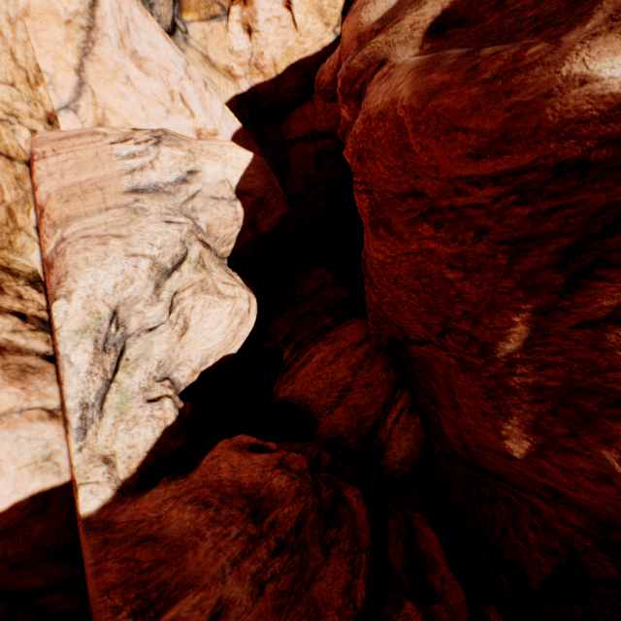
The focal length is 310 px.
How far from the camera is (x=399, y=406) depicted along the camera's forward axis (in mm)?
11375

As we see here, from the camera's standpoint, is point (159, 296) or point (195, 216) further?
point (195, 216)

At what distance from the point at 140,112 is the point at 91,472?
1129cm

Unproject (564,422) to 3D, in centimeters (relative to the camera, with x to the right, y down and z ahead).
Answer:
(426, 188, 522)

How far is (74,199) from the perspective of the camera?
704cm

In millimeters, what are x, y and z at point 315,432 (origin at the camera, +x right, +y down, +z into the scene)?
(206, 4694, 11969)

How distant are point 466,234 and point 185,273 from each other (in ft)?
21.3

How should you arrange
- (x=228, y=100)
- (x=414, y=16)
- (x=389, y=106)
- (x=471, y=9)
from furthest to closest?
(x=228, y=100) → (x=414, y=16) → (x=471, y=9) → (x=389, y=106)

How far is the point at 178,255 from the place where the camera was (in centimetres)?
766

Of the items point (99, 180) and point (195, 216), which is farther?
point (195, 216)

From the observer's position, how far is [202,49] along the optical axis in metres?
18.9

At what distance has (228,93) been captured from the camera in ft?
65.6

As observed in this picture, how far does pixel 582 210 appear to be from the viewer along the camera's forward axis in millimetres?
4238

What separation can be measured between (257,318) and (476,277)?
40.4 ft

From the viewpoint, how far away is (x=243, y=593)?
4836 millimetres

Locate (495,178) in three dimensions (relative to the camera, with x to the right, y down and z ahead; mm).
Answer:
(2879, -2063, 4836)

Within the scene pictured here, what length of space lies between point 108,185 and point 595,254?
968cm

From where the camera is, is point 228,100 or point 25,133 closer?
point 25,133

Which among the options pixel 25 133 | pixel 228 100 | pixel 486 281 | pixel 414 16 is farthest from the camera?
pixel 228 100

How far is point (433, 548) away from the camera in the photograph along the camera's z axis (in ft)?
25.7

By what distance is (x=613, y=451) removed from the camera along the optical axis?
4.77 m

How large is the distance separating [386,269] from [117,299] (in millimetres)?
6012

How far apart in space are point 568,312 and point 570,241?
105 cm
